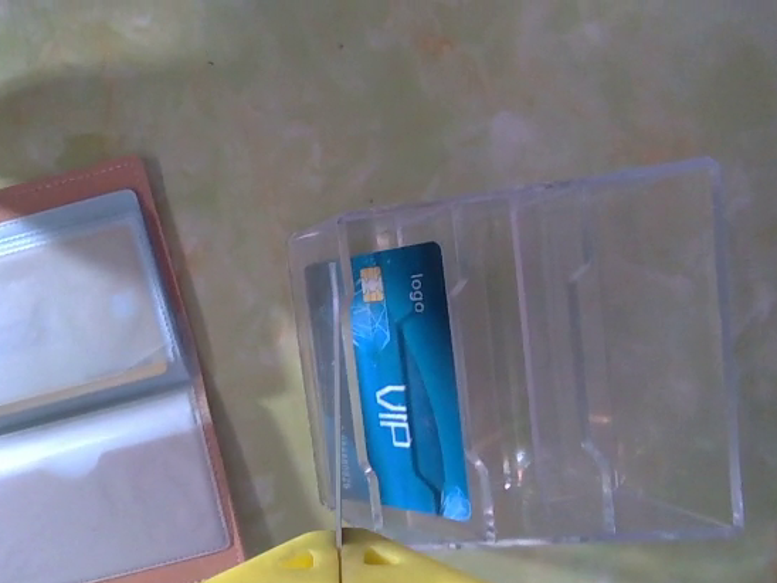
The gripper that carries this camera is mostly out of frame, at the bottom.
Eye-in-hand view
how far do I still have to push forward to be even with the blue VIP credit card
[cm] Round it. Return JSON. Answer: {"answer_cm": 8}
Check whether the end effector's approach axis comes within 1.3 cm of the blue VIP credit card. Return JSON. Answer: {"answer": false}
